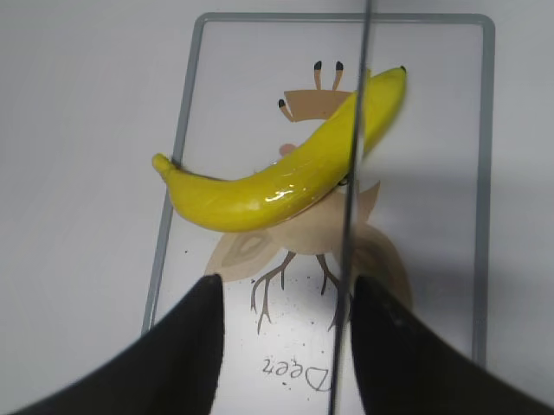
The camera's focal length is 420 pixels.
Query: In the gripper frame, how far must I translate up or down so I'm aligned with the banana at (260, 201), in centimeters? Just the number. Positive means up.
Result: -2.4
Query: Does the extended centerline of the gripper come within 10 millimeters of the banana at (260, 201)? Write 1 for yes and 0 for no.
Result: 0
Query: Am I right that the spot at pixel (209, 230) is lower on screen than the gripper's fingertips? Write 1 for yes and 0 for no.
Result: 0
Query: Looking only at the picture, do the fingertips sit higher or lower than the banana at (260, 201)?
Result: lower
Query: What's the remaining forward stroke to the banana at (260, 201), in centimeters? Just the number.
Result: 14.5
